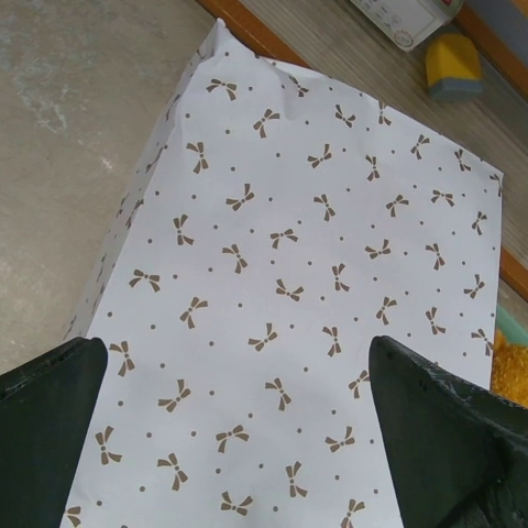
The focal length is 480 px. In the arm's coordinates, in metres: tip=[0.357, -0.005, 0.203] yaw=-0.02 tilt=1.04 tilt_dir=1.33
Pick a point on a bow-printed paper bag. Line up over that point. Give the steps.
Bow-printed paper bag: pixel (304, 239)
Where the gripper would land: (167, 344)
Offset right in the image ≈ 0.082 m
Offset up in the image ≈ 0.064 m
Image right, in the arm's axes = (cos(yaw), sin(yaw)) = (cos(-0.02), sin(-0.02)) = (1.000, -0.020)
Image up, in the arm's axes = (-sin(yaw), cos(yaw)) = (0.020, 1.000)
Move = offset right * image right + offset up * image up = 0.082 * (1.000, -0.020) + 0.064 * (0.020, 1.000) = (0.083, 0.062) m
Goal = tip + move = (0.357, -0.005) + (0.083, 0.062) = (0.440, 0.057) m
Distance to move = sqrt(0.083^2 + 0.062^2) = 0.104 m
Lined up to begin with (within 0.02 m)? 0.104 >= 0.02, so no
